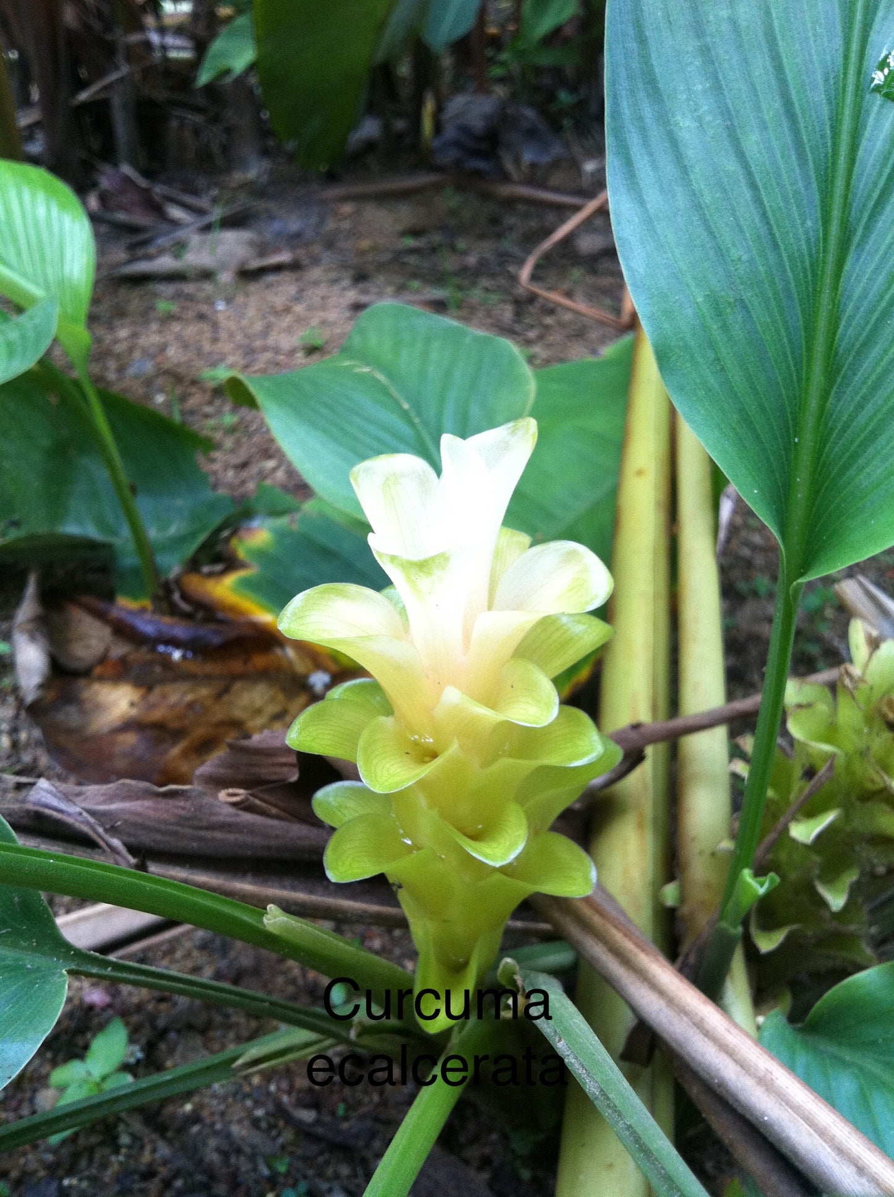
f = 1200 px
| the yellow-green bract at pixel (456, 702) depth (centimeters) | 29.7 |
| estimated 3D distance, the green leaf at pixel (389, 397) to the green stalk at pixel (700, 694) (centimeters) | 17.1 |
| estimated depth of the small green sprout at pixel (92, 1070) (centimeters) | 38.4 |
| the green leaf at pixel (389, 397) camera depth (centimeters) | 48.6 |
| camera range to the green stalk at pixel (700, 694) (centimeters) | 44.0 |
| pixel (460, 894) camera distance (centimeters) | 31.6 |
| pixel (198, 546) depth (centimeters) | 53.4 |
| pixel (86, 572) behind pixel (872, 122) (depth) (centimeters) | 24.5 |
